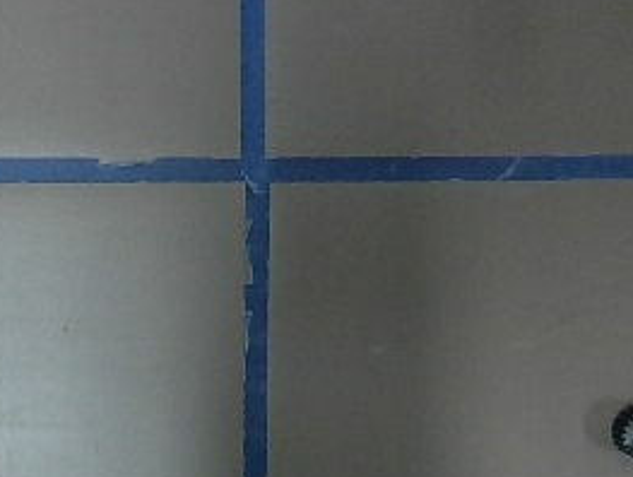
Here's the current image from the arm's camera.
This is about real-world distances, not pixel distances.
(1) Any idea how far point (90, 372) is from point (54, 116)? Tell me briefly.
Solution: Roughly 10.4 centimetres in a straight line.
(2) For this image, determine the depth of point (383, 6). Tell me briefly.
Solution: About 46.2 centimetres.
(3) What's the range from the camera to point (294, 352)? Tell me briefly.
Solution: Approximately 46.3 centimetres.
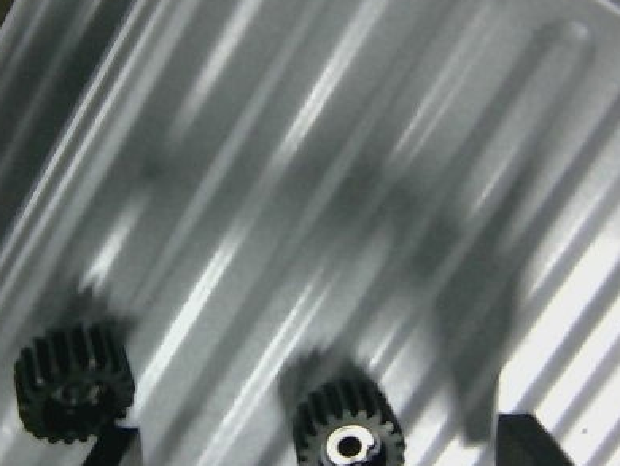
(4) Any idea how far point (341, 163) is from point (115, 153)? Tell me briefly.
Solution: Roughly 4.4 centimetres in a straight line.
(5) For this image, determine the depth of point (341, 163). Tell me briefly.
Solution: About 14.5 centimetres.
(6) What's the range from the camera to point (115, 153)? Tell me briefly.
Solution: Approximately 14.1 centimetres.
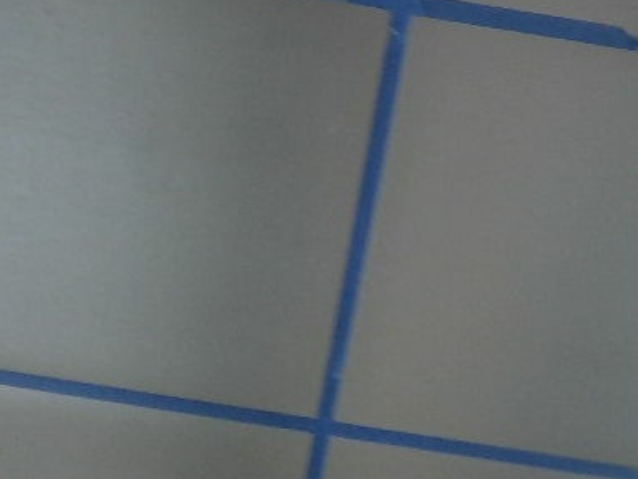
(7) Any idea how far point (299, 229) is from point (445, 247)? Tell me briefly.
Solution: Roughly 7.8 centimetres in a straight line.
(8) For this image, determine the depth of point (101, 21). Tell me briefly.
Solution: About 39.2 centimetres.
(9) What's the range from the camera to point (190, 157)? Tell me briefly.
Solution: Approximately 40.9 centimetres.
